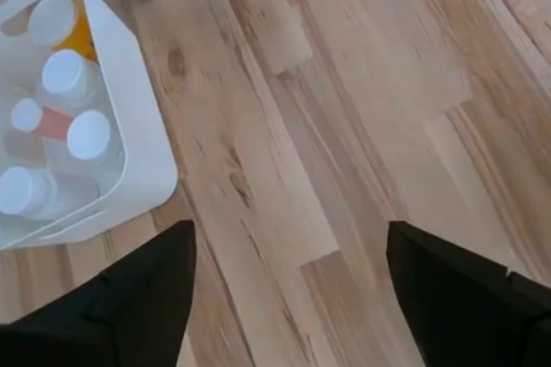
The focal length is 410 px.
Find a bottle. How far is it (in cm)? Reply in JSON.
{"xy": [41, 194], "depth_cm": 29.8}
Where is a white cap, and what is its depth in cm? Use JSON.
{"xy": [89, 132], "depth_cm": 28.6}
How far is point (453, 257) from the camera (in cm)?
8.2
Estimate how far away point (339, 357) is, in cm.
27.4
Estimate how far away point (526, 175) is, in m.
0.260
